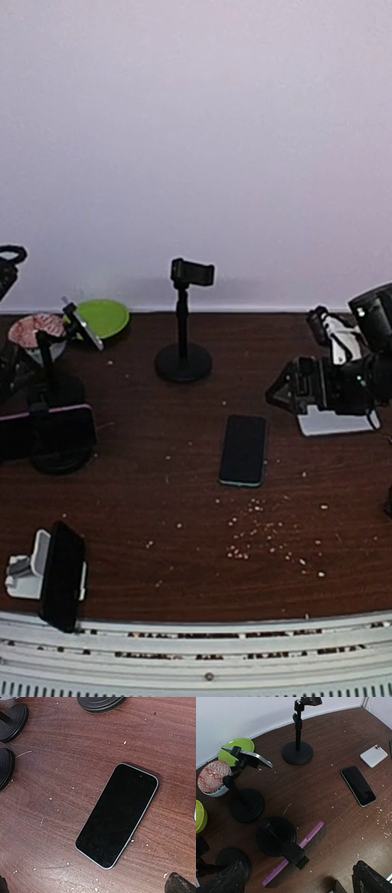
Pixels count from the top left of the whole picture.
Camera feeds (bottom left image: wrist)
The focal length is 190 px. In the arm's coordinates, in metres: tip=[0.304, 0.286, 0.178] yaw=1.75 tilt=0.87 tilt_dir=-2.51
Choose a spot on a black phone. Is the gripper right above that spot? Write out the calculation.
Black phone: pixel (117, 815)
Spot straight below the gripper: (142, 864)
Gap right in the picture ≈ -0.028 m
Gap up in the picture ≈ 0.070 m
Picture right, in the arm's axes = (cos(yaw), sin(yaw)) = (cos(1.75), sin(1.75)) = (-0.178, 0.984)
Picture up, in the arm's axes = (-sin(yaw), cos(yaw)) = (-0.984, -0.178)
Move = gap right · picture right + gap up · picture up = -0.028 · (-0.178, 0.984) + 0.070 · (-0.984, -0.178) = (-0.064, -0.040) m
New position = tip + move = (0.304, 0.286) + (-0.064, -0.040) = (0.240, 0.246) m
Length of the move = √((-0.064)² + (-0.040)²) = 0.075 m
Lined up (within 0.02 m)? 0.075 ≥ 0.02, so no
